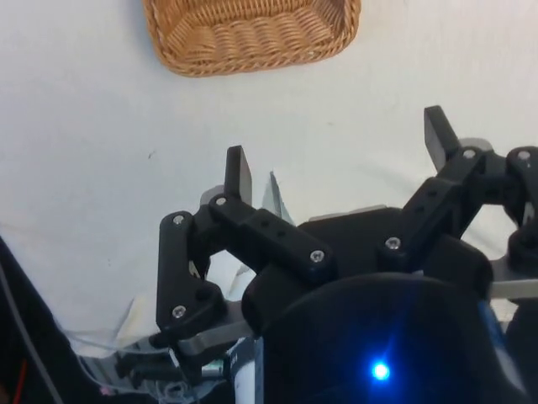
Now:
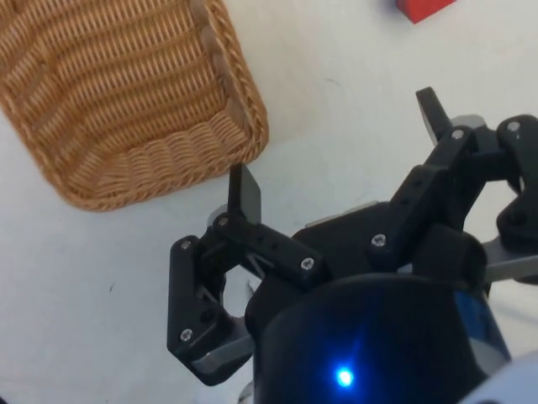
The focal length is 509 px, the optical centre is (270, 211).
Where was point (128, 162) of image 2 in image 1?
[213, 35]
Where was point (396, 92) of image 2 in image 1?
[448, 22]
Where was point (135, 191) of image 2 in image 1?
[224, 63]
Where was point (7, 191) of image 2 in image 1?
[83, 41]
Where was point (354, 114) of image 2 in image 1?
[409, 35]
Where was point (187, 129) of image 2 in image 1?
[272, 16]
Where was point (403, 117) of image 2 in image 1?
[446, 46]
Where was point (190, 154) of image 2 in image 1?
[276, 39]
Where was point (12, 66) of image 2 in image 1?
out of view
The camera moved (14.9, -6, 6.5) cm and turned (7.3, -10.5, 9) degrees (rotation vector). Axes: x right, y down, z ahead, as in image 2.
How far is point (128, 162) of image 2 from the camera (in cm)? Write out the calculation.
Match in image 1: (213, 35)
Lens distortion: small
Without the rotation = (213, 35) rotated by (-7.3, 10.5, -9) degrees = (286, 109)
Disparity in x = 286 - 128 = 158 px
Pixels from centre = 286 - 270 = 16 px
Depth = (focal length · move right - pixels from centre · move ahead) / disparity = (509 · 14.9 - 16 · 6.5) / 158 = (7584.1 - 104) / 158 = 7480.1 / 158 = 47.3 cm
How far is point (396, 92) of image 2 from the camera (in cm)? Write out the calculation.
Match in image 1: (448, 22)
Lens distortion: small
Without the rotation = (448, 22) rotated by (-7.3, 10.5, -9) degrees = (521, 48)
Disparity in x = 521 - 396 = 125 px
Pixels from centre = 521 - 270 = 251 px
Depth = (focal length · move right - pixels from centre · move ahead) / disparity = (509 · 14.9 - 251 · 6.5) / 125 = (7584.1 - 1631.5) / 125 = 5952.6 / 125 = 47.6 cm
